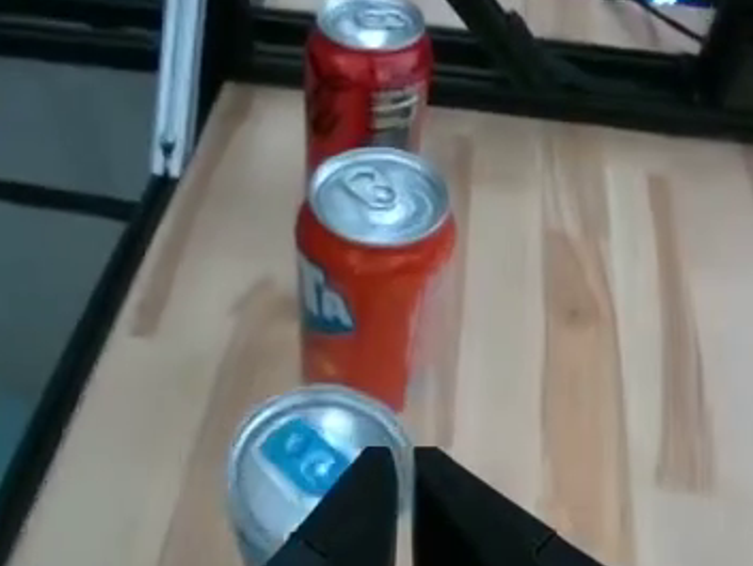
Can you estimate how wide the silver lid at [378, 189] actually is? Around 2.1 inches
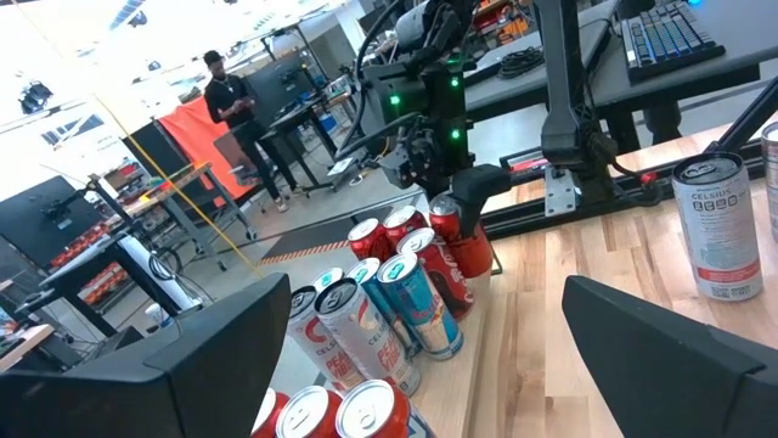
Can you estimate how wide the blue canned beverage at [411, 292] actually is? Around 1.9 inches
